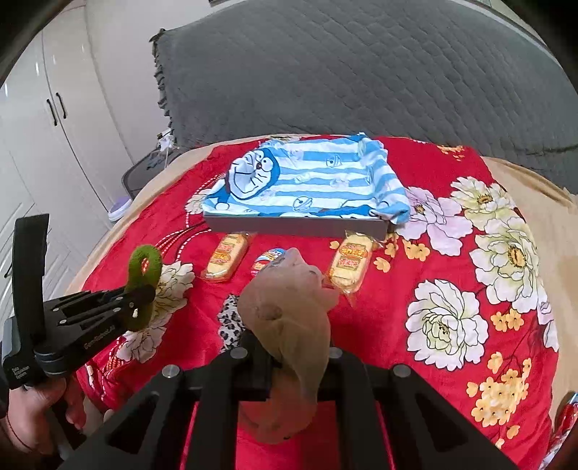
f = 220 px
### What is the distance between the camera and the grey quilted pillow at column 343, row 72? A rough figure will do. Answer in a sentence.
The grey quilted pillow at column 343, row 72 sits about 49 cm away.

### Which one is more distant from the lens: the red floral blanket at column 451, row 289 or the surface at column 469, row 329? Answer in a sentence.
The red floral blanket at column 451, row 289 is the more distant one.

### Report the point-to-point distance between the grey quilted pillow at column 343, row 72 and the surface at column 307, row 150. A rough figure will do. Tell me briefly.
approx 34 cm

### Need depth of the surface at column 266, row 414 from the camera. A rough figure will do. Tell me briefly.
Maybe 8 cm.

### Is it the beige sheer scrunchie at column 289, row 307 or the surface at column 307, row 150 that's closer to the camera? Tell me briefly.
Going with the beige sheer scrunchie at column 289, row 307.

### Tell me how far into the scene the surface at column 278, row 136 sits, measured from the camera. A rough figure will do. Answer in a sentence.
I'd estimate 60 cm.

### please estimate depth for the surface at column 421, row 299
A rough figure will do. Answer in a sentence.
I'd say 21 cm.

